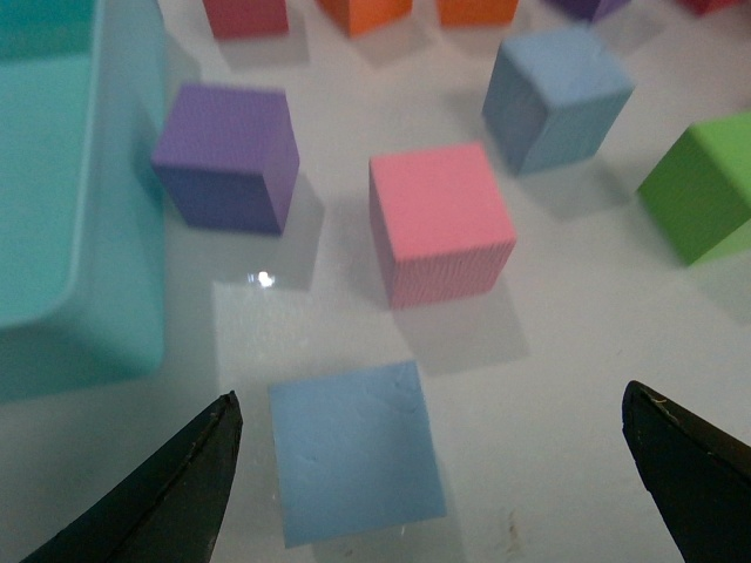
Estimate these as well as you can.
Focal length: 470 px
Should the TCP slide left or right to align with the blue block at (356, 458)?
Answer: Left.
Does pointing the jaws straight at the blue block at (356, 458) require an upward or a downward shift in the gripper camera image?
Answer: Down.
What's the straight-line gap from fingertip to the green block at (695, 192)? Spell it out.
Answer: Twenty-five centimetres.
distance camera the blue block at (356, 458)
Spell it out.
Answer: Seventeen centimetres.
